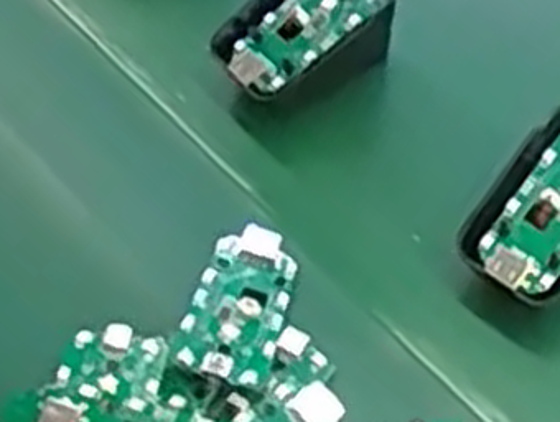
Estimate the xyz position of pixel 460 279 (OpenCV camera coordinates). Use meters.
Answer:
(0.063, 0.024, 0.442)

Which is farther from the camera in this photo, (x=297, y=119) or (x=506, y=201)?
(x=297, y=119)

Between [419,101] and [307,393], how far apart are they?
147mm

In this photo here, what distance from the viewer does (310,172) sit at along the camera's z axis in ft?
1.571

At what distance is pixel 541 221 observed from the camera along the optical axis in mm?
427

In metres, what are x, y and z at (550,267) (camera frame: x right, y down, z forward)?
(0.091, 0.019, 0.421)

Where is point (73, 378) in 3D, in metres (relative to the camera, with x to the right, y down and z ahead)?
(-0.065, 0.053, 0.400)

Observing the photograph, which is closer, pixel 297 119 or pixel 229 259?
pixel 229 259

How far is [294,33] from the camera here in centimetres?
48.8

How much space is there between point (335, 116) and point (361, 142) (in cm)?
1.7

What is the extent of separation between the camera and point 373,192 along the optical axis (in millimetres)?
470

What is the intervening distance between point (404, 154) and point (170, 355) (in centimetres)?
13.0

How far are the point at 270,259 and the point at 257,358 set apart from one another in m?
0.040

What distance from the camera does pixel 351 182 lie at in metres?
0.474

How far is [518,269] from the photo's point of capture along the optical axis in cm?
42.0

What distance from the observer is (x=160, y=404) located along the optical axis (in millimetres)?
395

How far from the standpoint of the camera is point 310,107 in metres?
0.494

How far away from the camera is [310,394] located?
0.400 meters

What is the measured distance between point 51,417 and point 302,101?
0.559 ft
